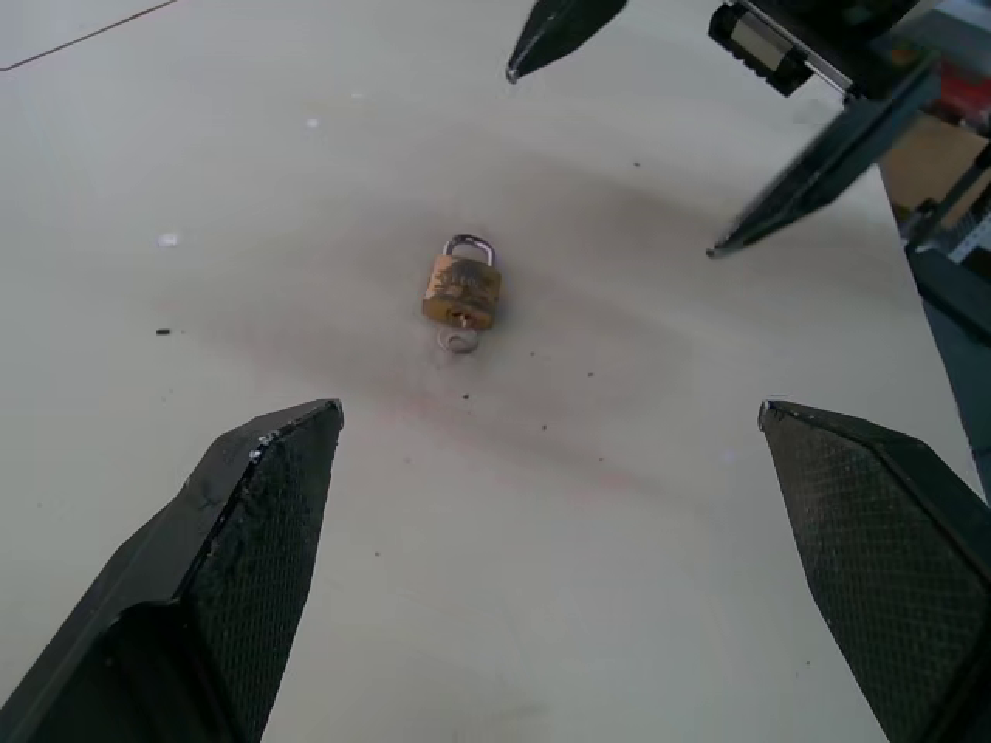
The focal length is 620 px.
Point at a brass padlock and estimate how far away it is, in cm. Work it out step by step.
Position in the image: (462, 293)
Edges: (433, 273), (499, 290)
Apparent size = √((499 − 433)² + (290 − 273)²) = 68 px
True size ≈ 2.2 cm
Distance = focal length × true size ÷ apparent size = 620 × 2.2 ÷ 68 = 20.1 cm
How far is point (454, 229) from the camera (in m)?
0.225
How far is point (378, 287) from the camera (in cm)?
19.5
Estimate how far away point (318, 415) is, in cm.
9.0
